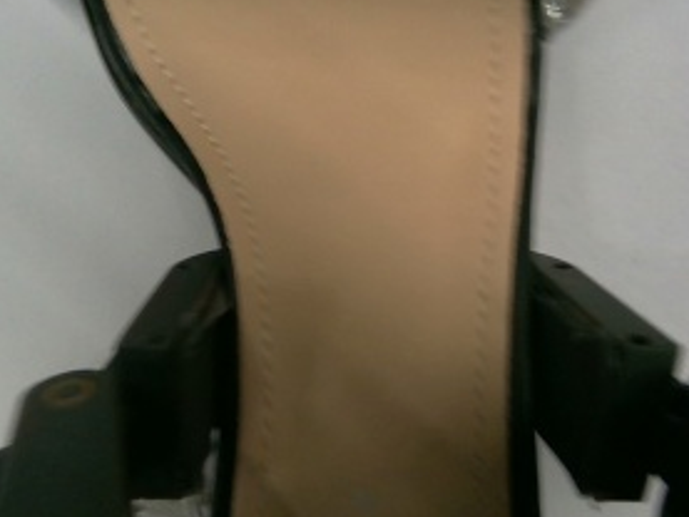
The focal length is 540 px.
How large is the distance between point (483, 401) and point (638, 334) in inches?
0.85

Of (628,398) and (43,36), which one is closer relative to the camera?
(628,398)

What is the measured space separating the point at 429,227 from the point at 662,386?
0.115 feet

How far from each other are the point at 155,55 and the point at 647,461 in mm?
85

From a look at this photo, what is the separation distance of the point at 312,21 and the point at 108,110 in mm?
61

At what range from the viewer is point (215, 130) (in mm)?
75

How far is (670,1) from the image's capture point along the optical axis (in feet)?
0.358

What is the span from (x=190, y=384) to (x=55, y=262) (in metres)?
0.072

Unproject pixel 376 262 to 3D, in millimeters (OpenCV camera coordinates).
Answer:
(4, 1, 75)

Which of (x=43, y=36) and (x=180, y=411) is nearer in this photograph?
(x=180, y=411)

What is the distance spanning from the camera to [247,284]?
7.5 cm

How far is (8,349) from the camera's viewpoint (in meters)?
0.124

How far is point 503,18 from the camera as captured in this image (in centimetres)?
7.7

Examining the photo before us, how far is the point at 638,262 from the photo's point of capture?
117 mm

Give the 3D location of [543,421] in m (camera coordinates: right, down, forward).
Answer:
(0.029, 0.024, 0.082)

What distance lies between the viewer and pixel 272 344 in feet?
0.249

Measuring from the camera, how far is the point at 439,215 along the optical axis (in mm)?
76

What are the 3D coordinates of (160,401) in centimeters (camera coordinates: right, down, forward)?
(-2.3, 1.8, 6.6)

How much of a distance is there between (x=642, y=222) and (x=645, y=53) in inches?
1.34

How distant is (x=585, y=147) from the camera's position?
0.113 meters

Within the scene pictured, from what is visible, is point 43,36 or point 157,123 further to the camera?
point 43,36
